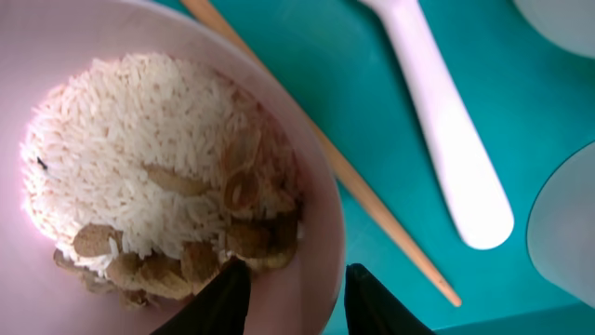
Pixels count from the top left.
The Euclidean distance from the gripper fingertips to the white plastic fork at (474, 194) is 8 cm.
